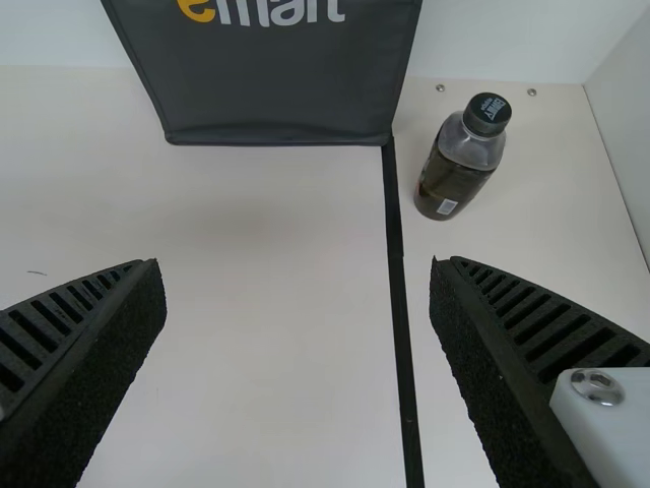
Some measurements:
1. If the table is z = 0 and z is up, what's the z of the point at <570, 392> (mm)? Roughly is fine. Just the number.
366
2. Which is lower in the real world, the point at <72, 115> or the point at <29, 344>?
point at <72, 115>
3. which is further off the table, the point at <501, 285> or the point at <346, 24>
point at <501, 285>
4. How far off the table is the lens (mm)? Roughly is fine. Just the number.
429
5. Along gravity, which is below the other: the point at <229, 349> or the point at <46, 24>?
point at <229, 349>
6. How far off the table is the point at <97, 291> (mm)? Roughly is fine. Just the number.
334
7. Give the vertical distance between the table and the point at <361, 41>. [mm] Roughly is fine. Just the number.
161
